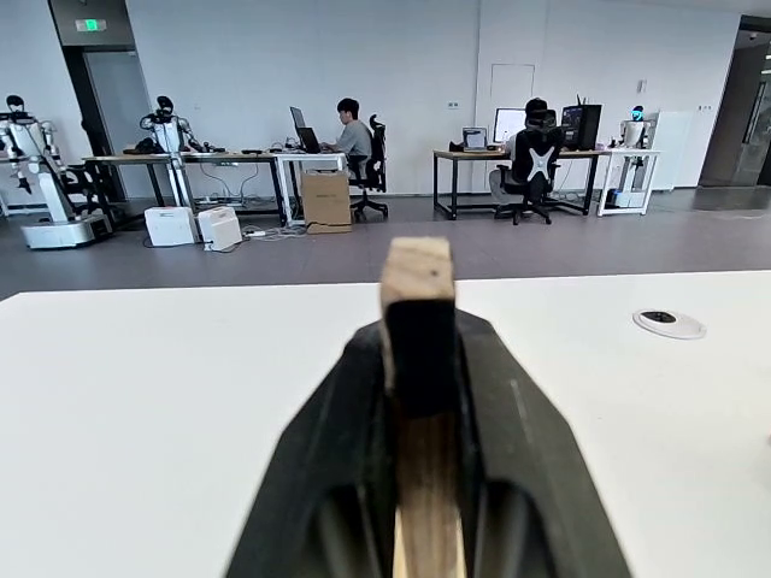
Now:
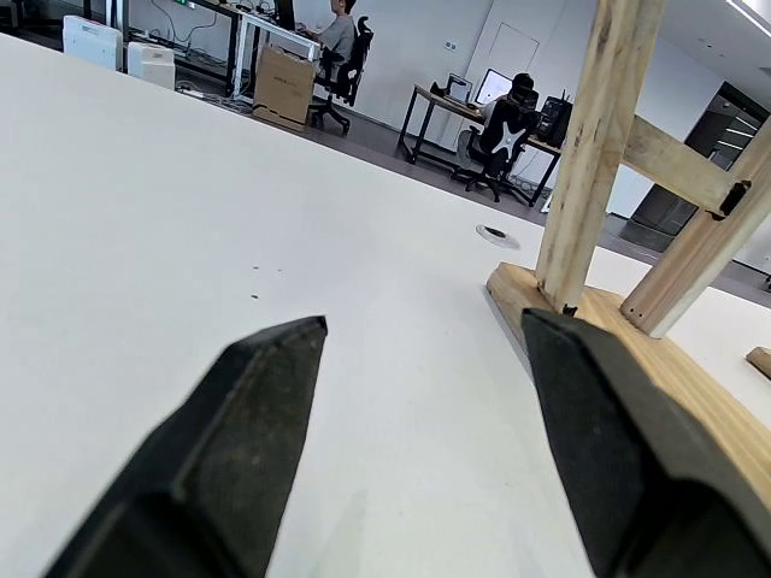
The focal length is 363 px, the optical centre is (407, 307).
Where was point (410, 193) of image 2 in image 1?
[528, 299]
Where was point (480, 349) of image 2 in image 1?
out of view
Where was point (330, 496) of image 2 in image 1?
out of view
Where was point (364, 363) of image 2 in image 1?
out of view
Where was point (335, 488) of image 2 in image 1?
out of view
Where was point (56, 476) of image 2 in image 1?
out of view
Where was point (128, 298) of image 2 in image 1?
out of view
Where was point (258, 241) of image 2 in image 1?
hidden
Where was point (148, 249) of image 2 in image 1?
out of view
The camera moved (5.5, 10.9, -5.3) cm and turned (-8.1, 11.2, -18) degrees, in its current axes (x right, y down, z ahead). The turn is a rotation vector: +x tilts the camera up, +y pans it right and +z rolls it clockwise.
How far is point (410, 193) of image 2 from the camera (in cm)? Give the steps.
Match in image 1: (528, 299)
Lens distortion: small
Corrected for the turn = (528, 299) rotated by (8.1, -11.2, 18) degrees = (459, 275)
Parallax in y = 275 − 193 = 82 px
Pixels from centre = 275 − 307 = -32 px
Depth = (focal length × move down − pixels from centre × move ahead) / parallax = (363 × 10.9 − (-32) × (-5.3)) / 82 = (3956.7 − 169.6) / 82 = 3787.1 / 82 = 46.2 cm
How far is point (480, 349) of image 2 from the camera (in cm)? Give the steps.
Match in image 1: out of view, so can't triangulate
Depth by eye ≈ 23.7 cm
